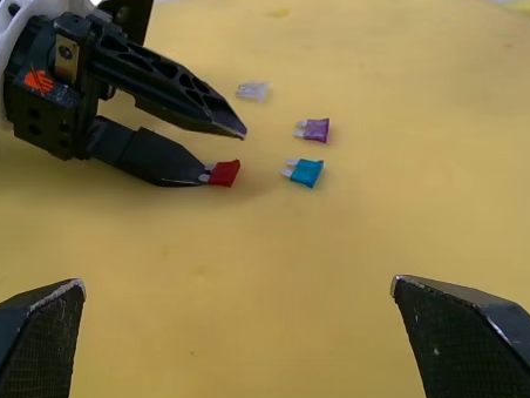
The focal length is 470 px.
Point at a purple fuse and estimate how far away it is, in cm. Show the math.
Pixel: (313, 129)
Edge pixels: (296, 130), (327, 130)
Span in the image = 327 - 296 = 31 px
True span ≈ 1.7 cm
Distance = focal length × true span / span in the image = 470 × 1.7 / 31 = 25.8 cm
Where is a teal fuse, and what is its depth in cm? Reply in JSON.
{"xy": [306, 171], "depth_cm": 23.5}
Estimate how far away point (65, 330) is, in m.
0.091
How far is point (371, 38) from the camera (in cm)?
34.1
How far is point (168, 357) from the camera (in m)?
0.171
